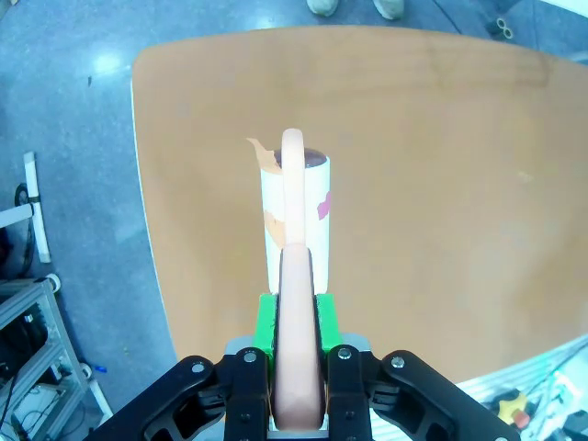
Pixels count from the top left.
The additional distance from the camera to the surface at (117, 349), beyond the surface at (491, 346), is 817 mm.
The distance between the lens and the surface at (73, 319) is 1280 mm.
Comparing the surface at (506, 193) with the surface at (168, 61), the nearer to the camera is the surface at (168, 61).
The Euclidean distance from the surface at (506, 193) to the surface at (88, 158) measures 1356 mm.
The 3D distance between the surface at (73, 319) and the surface at (130, 127) comes to 919 mm.
Judging by eye, the surface at (130, 127) is 1116 mm from the camera.
